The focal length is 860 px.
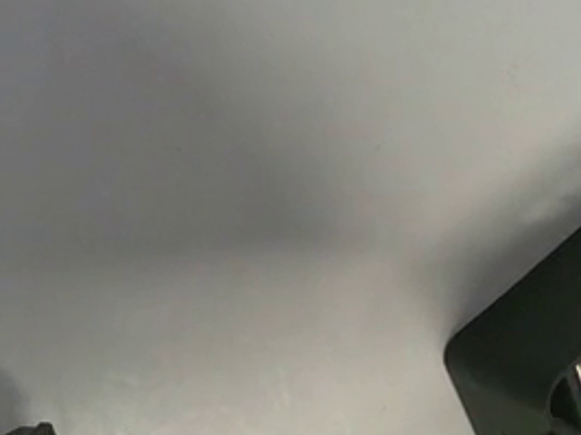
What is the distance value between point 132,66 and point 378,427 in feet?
0.319

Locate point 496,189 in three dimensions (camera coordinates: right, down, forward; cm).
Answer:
(4.8, -0.6, 19.9)

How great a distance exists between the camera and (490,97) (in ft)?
0.634

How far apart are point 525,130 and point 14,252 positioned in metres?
0.118

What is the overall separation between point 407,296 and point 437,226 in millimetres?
17

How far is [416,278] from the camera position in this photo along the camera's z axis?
19.1 cm

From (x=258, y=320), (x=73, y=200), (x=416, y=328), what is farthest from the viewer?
(x=416, y=328)

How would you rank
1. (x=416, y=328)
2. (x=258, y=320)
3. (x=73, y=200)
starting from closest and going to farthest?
(x=73, y=200) < (x=258, y=320) < (x=416, y=328)

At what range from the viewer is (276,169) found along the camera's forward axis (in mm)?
169

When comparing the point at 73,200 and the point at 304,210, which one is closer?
the point at 73,200

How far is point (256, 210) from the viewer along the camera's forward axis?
168mm

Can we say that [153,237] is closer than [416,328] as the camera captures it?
Yes

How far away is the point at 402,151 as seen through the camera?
0.603 ft

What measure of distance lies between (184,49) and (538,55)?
0.086 m

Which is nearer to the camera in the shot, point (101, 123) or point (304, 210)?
point (101, 123)

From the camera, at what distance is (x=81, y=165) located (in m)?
0.149

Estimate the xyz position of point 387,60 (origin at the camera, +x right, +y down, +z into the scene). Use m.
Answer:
(0.020, -0.031, 0.178)

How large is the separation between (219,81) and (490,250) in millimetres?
79

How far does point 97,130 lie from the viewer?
150mm

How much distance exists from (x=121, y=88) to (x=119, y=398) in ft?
0.186

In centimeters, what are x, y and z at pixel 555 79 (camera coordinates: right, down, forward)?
(6.1, -3.1, 20.3)

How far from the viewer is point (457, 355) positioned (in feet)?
0.641

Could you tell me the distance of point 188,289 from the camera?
0.163 m
